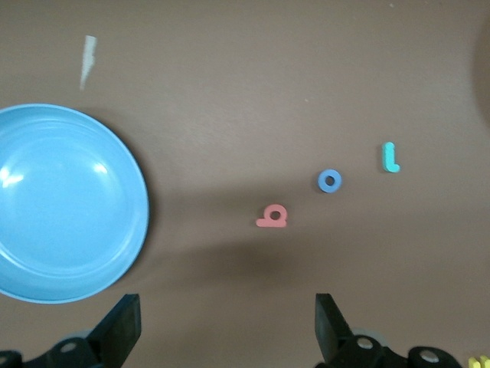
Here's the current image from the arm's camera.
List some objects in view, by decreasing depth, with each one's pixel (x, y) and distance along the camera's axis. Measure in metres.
turquoise letter: [388, 148], 0.321 m
pink letter: [266, 221], 0.320 m
blue letter o: [334, 174], 0.320 m
blue plate: [74, 210], 0.307 m

